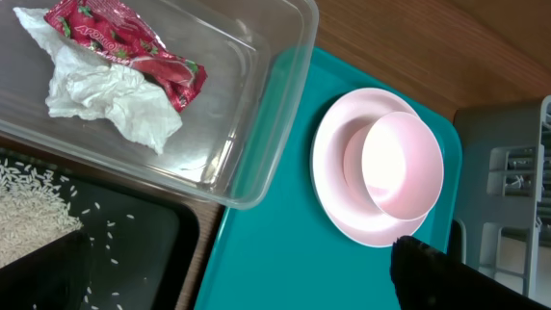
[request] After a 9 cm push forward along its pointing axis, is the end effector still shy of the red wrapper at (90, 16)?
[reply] yes
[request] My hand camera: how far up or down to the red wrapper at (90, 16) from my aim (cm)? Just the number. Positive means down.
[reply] -5.0
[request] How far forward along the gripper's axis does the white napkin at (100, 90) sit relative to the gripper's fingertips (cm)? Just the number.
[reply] 17.6
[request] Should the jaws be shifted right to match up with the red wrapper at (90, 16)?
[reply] no
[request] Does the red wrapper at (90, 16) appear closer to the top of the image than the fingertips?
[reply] yes
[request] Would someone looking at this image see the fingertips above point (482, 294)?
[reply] yes
